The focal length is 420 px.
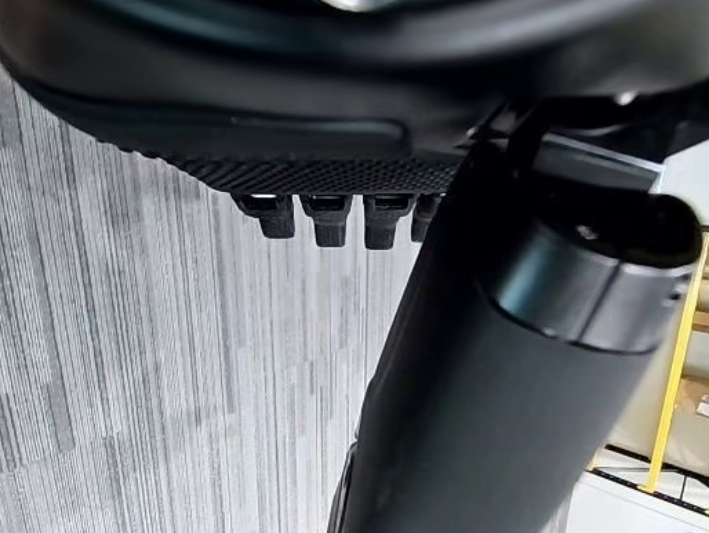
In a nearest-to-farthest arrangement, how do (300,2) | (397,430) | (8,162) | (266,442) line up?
1. (300,2)
2. (397,430)
3. (8,162)
4. (266,442)

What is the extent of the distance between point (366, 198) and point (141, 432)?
75.5 centimetres

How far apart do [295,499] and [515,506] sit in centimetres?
118.2

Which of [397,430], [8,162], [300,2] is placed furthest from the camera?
[8,162]

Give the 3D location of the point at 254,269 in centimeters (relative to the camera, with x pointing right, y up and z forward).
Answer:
(-20.4, -0.9, 86.0)

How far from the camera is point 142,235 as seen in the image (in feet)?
2.24

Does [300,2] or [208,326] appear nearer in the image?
[300,2]

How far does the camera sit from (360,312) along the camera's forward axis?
1175 millimetres

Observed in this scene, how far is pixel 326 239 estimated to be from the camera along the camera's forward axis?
0.594 ft

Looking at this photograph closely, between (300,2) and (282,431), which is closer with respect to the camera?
(300,2)

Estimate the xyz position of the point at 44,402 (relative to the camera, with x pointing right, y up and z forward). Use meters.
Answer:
(-0.452, -0.199, 0.614)

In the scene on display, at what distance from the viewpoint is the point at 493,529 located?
7.3cm

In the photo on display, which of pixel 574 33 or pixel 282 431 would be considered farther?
pixel 282 431

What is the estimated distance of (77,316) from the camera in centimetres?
63.0

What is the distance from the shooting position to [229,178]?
0.335 ft

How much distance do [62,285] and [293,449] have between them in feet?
2.20

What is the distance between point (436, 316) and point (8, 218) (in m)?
0.68

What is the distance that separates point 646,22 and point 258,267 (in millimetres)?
857

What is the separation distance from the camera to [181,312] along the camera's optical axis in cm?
75.4

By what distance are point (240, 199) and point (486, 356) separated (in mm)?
109

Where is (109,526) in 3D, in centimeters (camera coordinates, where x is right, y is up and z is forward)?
(-42.0, -44.7, 71.2)

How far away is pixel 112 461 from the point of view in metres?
0.70

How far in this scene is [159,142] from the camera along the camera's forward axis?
0.216 feet
